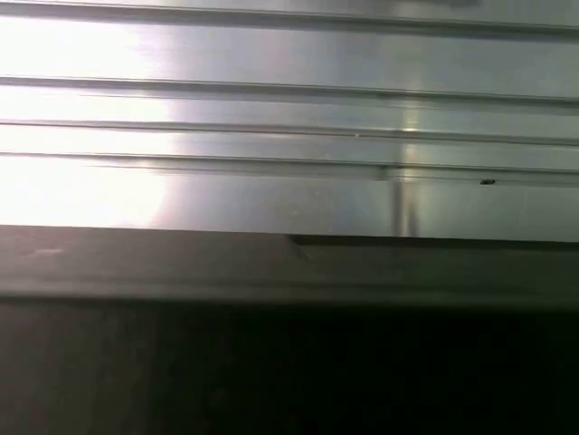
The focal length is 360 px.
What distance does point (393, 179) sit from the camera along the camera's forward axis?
0.696ft

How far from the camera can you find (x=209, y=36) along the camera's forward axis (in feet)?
0.63

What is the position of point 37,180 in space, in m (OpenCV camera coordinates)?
(-0.141, -0.023, 0.200)

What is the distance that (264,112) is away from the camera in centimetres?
19.9

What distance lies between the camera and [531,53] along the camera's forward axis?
198mm

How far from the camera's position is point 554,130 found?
20.5 centimetres

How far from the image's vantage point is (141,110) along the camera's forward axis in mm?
196

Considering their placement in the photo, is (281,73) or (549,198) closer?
(281,73)

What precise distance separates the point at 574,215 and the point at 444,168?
0.09 metres

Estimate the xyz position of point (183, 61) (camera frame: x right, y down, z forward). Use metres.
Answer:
(-0.056, -0.086, 0.192)

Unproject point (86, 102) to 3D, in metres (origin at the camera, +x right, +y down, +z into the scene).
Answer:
(-0.110, -0.065, 0.194)

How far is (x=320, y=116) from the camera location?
0.20 meters

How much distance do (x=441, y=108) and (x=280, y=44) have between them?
96 millimetres

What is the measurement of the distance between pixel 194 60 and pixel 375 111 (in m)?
0.10

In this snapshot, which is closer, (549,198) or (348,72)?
(348,72)

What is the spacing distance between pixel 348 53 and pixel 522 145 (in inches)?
4.50

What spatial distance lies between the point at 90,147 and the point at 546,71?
10.14 inches

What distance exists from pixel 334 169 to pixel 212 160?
0.07 m

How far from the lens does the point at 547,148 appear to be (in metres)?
0.21

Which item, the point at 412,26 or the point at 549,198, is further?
the point at 549,198

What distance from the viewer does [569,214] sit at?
0.713ft
